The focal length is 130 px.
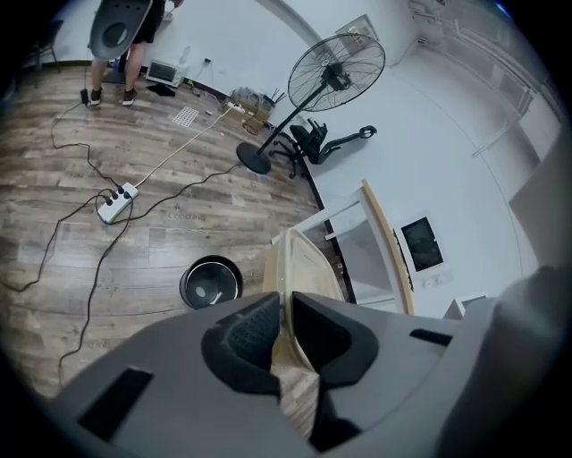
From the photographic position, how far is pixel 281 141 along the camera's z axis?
2.006m

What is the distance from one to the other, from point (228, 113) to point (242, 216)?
139.7cm

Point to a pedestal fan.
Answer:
(337, 72)

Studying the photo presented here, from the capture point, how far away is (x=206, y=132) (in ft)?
3.311

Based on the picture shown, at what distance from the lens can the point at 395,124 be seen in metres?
1.192

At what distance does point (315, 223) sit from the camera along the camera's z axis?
0.787 metres

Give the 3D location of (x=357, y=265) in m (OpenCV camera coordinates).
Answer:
(0.903, 0.492, 1.566)

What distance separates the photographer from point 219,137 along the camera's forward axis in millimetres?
1105

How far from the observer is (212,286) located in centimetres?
61.8

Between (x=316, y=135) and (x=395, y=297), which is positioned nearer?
(x=395, y=297)

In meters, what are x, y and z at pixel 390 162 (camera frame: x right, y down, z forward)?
(1.244, -0.757, 1.298)

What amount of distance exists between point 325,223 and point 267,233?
108.2 cm

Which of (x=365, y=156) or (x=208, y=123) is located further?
(x=365, y=156)

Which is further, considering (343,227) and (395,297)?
(343,227)

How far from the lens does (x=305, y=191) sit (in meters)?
1.870

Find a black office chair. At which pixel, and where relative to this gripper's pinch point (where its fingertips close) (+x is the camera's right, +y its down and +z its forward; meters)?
(313,144), offset (0.336, -1.053, 1.398)

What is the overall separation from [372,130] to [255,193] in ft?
5.022

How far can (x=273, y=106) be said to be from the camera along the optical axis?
1.587 m

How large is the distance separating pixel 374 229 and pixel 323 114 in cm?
230.2
